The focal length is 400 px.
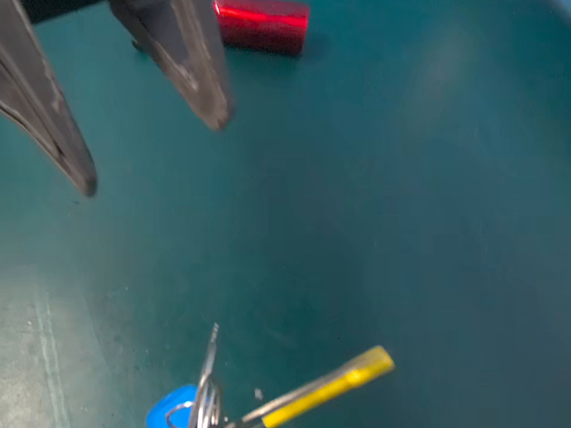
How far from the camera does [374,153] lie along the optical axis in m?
0.414

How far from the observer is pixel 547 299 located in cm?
35.7

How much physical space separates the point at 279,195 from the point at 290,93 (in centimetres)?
12.8

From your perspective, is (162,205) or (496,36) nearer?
(162,205)

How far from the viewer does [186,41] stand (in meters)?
0.116

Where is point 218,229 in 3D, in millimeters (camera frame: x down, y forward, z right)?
(11, 337, -59)

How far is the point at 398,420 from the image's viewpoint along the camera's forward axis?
28.4 centimetres

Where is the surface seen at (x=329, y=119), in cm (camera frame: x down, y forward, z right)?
(-8.8, 43.0, 3.8)

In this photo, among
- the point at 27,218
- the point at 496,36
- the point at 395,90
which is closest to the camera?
the point at 27,218

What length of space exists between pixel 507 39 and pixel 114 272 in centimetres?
51.5

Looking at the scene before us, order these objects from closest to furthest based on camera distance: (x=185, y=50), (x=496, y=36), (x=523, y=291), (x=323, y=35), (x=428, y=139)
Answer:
1. (x=185, y=50)
2. (x=523, y=291)
3. (x=428, y=139)
4. (x=323, y=35)
5. (x=496, y=36)

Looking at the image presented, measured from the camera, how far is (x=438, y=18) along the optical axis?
0.560m

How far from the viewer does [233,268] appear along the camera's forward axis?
32.0 centimetres

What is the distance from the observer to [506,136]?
45.4 centimetres

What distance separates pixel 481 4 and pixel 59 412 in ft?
2.101

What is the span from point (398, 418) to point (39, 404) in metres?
0.238

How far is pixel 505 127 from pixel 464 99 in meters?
0.046

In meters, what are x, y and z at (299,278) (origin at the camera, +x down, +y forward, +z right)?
(0.047, 0.326, 0.008)

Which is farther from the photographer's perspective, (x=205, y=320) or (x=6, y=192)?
(x=6, y=192)

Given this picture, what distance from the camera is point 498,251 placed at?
0.375 metres

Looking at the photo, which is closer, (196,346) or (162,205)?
(196,346)

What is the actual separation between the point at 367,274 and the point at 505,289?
102mm

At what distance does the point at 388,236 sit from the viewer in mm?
363
